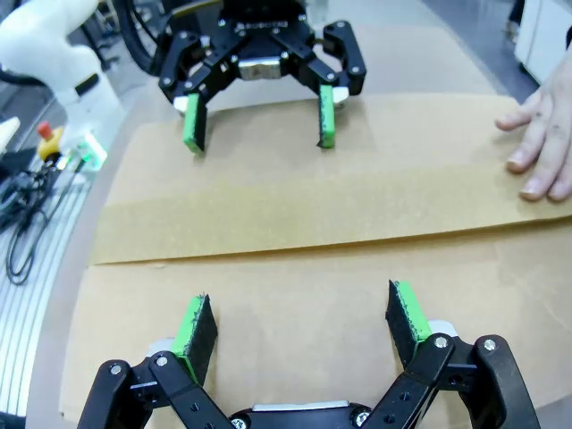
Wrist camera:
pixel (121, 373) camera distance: 82mm
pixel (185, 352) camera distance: 100mm
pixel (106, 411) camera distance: 69mm
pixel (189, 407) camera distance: 74mm
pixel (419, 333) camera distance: 99mm
